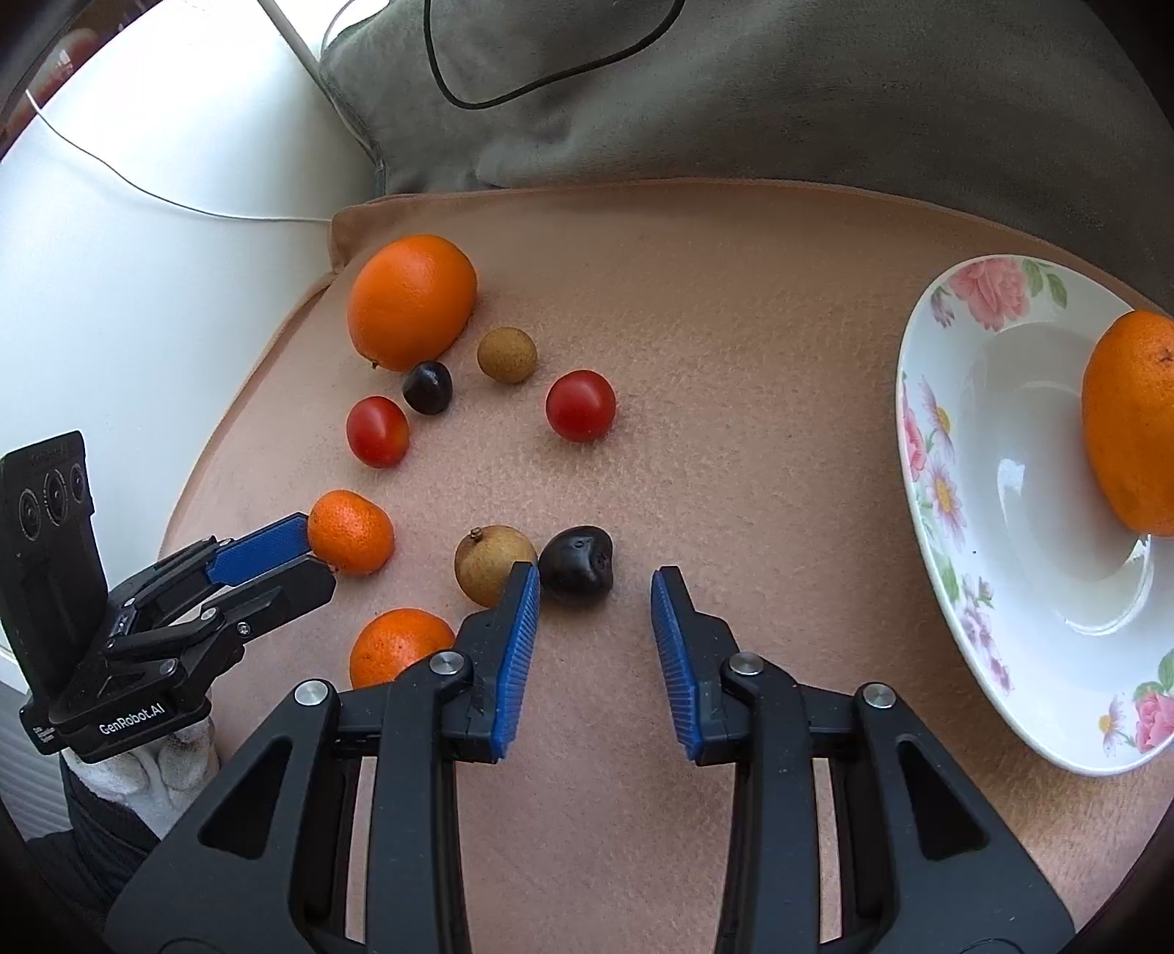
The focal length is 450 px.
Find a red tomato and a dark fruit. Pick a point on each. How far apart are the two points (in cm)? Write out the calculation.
Red tomato: pixel (580, 402), depth ~ 15.4 cm
Dark fruit: pixel (577, 561), depth ~ 12.8 cm
Offset across the image ~ 4.9 cm
Depth offset = 15.4 - 12.8 = 2.6 cm
Total distance = sqrt(offset across the image**2 + depth offset**2) = sqrt(4.9**2 + 2.6**2) = 5.5 cm
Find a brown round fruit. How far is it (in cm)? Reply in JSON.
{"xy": [486, 555], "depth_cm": 12.8}
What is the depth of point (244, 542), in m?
0.16
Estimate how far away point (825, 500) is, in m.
0.12
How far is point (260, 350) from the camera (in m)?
0.32
